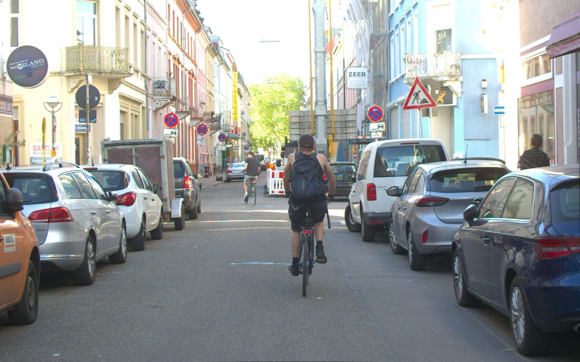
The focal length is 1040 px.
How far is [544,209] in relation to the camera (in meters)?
7.84

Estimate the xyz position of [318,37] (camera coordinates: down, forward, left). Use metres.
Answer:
(-6.46, 48.17, -1.44)

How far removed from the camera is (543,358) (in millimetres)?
7708

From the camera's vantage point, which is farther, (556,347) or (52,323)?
(52,323)

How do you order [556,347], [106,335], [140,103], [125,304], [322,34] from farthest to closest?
[322,34]
[140,103]
[125,304]
[106,335]
[556,347]

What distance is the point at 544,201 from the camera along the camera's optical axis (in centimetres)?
791

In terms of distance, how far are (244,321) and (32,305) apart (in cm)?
196

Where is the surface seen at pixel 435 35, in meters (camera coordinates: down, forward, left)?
(-5.38, 39.57, -5.65)

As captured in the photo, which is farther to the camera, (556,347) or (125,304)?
(125,304)

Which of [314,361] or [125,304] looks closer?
[314,361]

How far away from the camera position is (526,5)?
23638 millimetres

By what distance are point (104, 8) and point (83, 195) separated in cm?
2826

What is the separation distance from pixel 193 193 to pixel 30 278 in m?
16.7

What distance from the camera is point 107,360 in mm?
8033

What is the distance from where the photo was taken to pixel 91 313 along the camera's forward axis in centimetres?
1039

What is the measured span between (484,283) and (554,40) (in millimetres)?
12817

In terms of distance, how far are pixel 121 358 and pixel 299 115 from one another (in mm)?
41738

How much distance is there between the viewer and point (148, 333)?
30.0 feet

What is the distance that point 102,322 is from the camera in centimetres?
978

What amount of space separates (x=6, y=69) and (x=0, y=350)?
1595cm

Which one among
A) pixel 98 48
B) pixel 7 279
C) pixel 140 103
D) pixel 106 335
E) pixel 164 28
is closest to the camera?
pixel 7 279

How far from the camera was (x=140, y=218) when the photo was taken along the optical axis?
17047mm

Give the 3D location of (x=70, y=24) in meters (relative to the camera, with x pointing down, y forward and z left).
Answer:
(-5.65, 38.46, 8.07)
